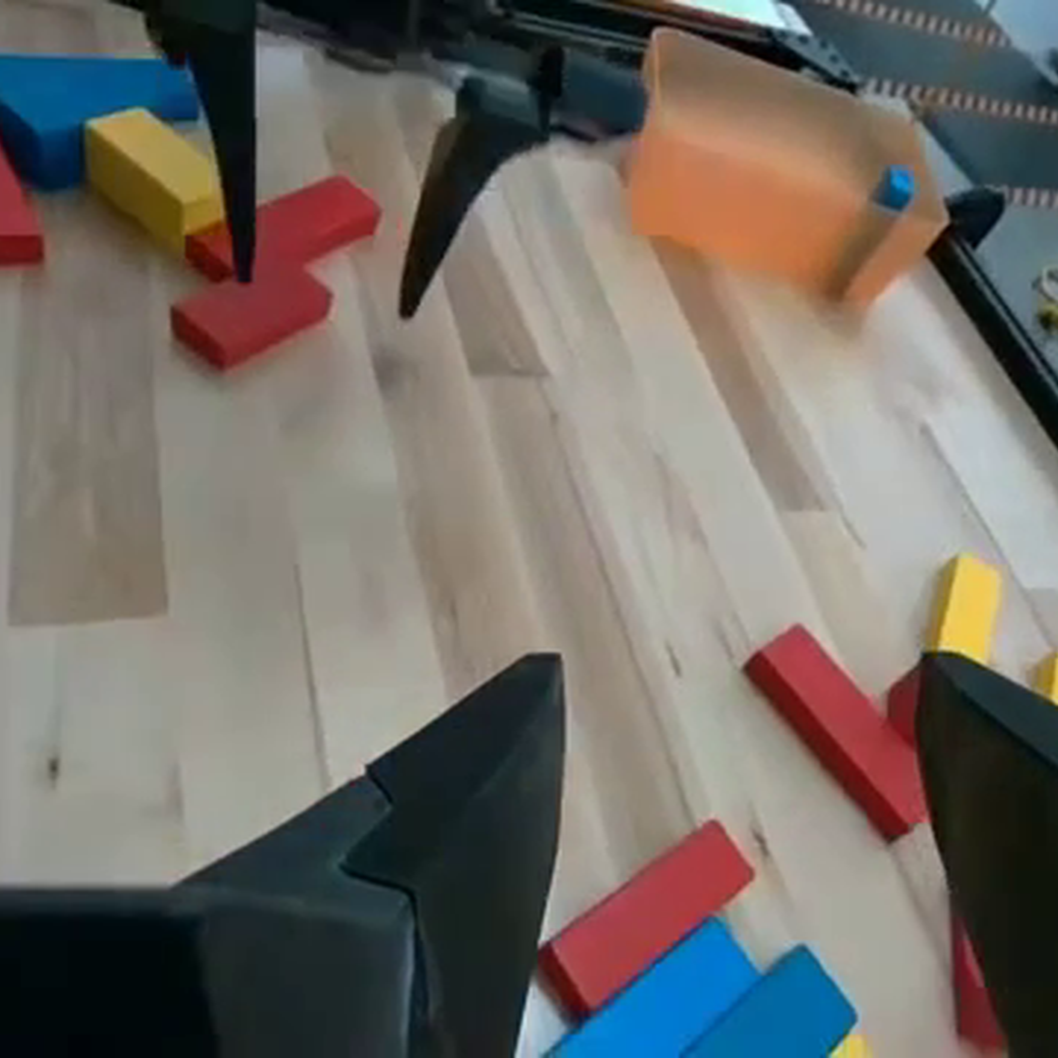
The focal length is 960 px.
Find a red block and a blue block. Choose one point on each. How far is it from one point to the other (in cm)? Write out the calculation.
Red block: at (686, 883), depth ≈ 31.4 cm
Blue block: at (700, 980), depth ≈ 29.6 cm
Difference across the image ≈ 2.4 cm
Depth difference = 31.4 - 29.6 = 1.8 cm
Straight-line distance = √(difference across the image² + depth difference²) = √(2.4² + 1.8²) = 3.0 cm
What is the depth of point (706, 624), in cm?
40.1
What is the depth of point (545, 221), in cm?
52.8
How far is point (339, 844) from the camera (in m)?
0.06
